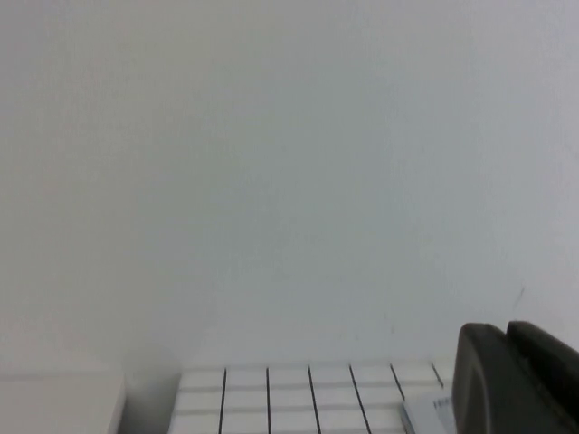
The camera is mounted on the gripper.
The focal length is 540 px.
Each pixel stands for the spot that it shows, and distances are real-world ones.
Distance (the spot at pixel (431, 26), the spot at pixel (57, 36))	344 mm
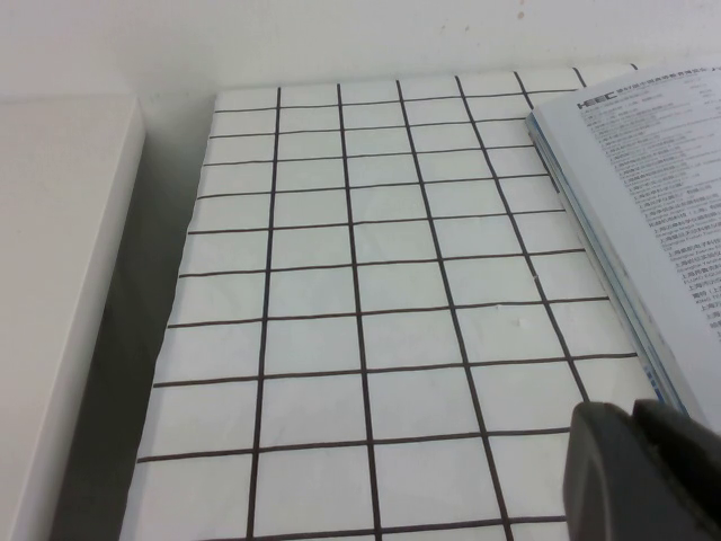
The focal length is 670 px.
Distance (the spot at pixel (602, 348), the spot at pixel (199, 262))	222 mm
